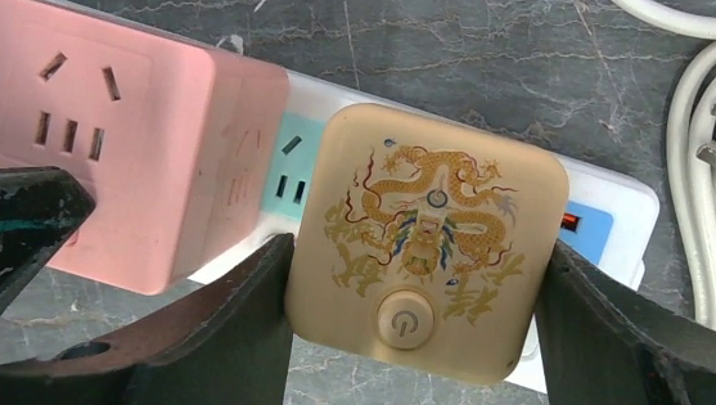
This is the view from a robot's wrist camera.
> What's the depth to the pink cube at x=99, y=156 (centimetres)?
13.3 cm
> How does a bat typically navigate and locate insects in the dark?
Most insect-eating bats use echolocation, emitting high-pitched sounds and listening for the echoes.
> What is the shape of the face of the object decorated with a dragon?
The face is roughly square with rounded corners.
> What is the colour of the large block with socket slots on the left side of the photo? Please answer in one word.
Pink
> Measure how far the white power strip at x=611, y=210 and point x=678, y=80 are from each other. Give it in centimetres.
6.0 cm
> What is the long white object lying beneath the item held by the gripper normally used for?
Supplying electricity to several devices
